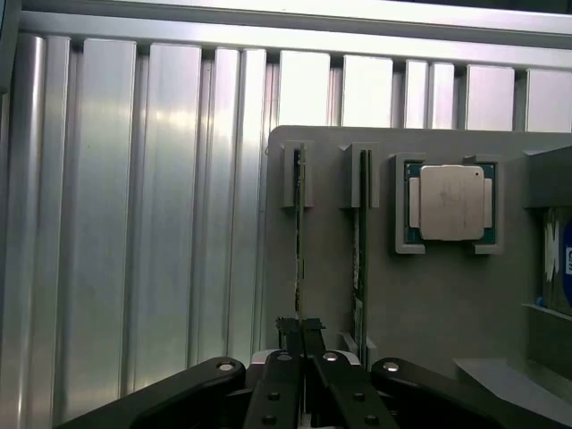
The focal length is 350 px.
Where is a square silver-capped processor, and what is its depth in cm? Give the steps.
Location: (451, 196)
Endpoints: (452, 165), (452, 240)
Span in the image = 240 - 165 = 75 px
Real span ≈ 4.3 cm
Depth = focal length * real span / span in the image = 350 * 4.3 / 75 = 20.1 cm
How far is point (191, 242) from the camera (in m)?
0.215
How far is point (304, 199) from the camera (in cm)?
18.8
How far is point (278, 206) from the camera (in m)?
0.212
